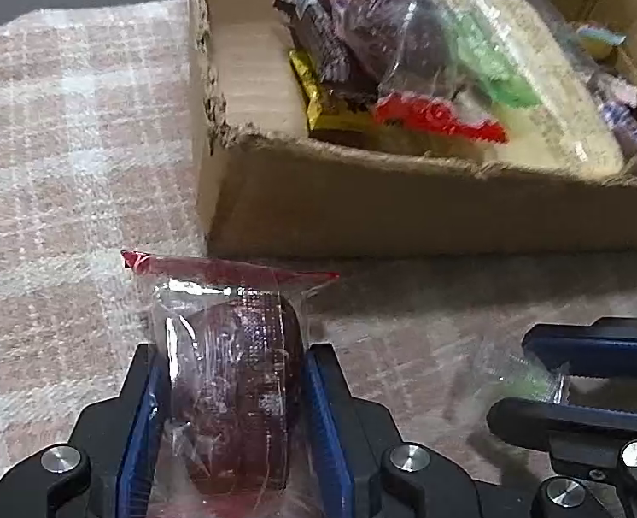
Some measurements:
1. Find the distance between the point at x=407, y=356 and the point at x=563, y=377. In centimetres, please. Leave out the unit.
5.2
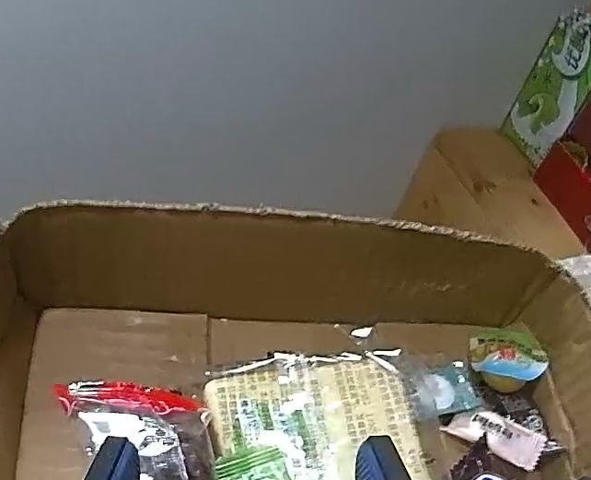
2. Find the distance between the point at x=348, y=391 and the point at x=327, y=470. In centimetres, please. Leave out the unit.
3.1
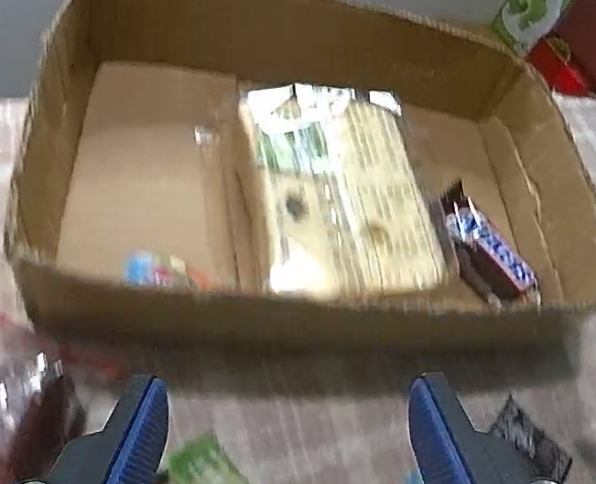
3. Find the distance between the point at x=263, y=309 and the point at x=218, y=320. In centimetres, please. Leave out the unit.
2.0
